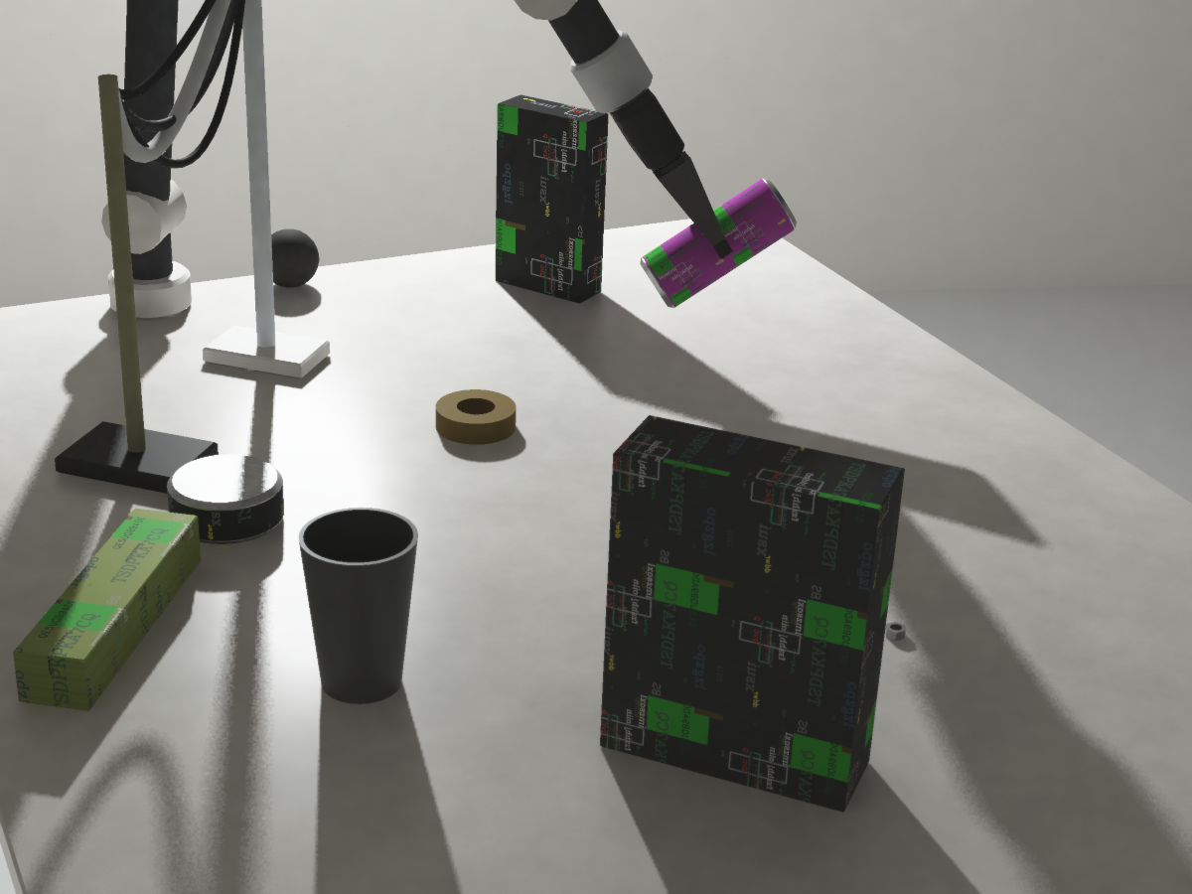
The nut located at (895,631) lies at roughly 1.3 meters from the camera.
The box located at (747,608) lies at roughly 1.1 meters from the camera.
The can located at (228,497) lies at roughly 1.4 meters from the camera.
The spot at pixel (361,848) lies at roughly 1.1 meters from the camera.
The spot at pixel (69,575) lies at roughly 1.4 meters from the camera.
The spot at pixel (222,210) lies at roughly 4.1 meters from the camera.
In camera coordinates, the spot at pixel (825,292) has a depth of 1.9 meters.
